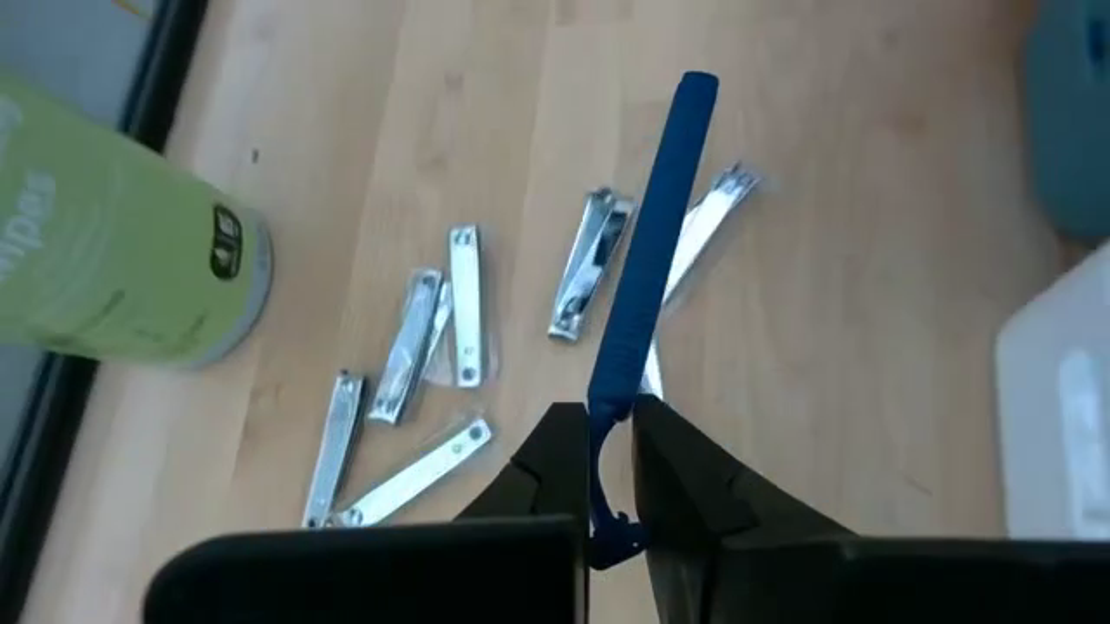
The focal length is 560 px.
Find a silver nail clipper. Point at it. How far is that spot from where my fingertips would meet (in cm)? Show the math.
Where the fingertips would meet: pixel (611, 415), depth ≈ 11.0 cm
Silver nail clipper: pixel (607, 214), depth ≈ 27.5 cm
Forward = object depth − fingertip depth = 27.5 − 11.0 = 16.5 cm
Right of the fingertips ≈ 1.4 cm
Down from the fingertips ≈ -7.0 cm
Distance = √(forward² + right² + down²) = √(16.5² + 1.4² + (-7.0)²) = 18.0 cm
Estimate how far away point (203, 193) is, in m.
0.28
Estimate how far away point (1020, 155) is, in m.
0.24
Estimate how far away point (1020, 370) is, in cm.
20.5
